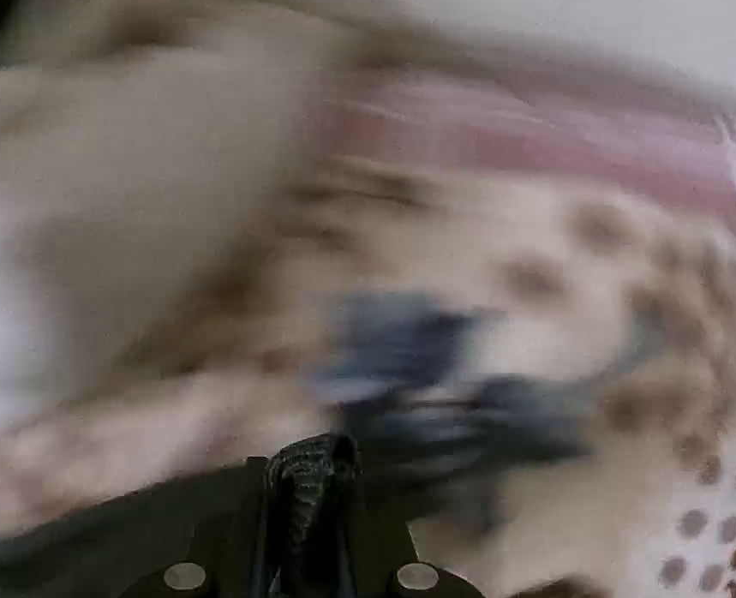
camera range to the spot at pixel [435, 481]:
11.4 centimeters.
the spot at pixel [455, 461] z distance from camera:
11.5 centimeters.
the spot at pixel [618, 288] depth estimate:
12.1 centimeters.
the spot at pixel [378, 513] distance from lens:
9.0 centimeters.
